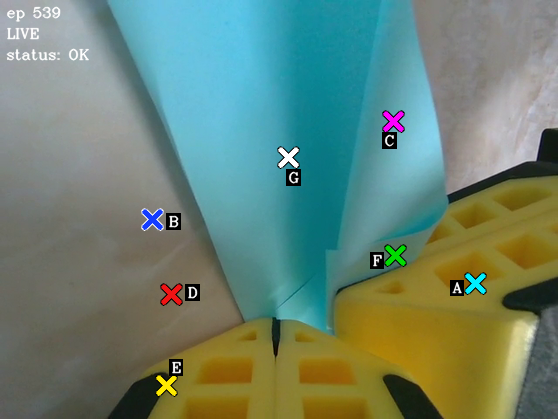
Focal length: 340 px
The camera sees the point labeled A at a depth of 7.5 centimeters.
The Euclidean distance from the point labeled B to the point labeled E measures 3.1 centimeters.
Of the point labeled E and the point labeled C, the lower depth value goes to the point labeled E.
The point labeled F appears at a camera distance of 8.5 centimeters.
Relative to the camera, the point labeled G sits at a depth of 8.7 centimeters.
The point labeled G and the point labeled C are 3.2 centimeters apart.
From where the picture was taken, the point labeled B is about 6.9 centimeters away.
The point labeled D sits 7.4 centimeters from the camera.
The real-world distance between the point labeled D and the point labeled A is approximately 6.7 centimeters.
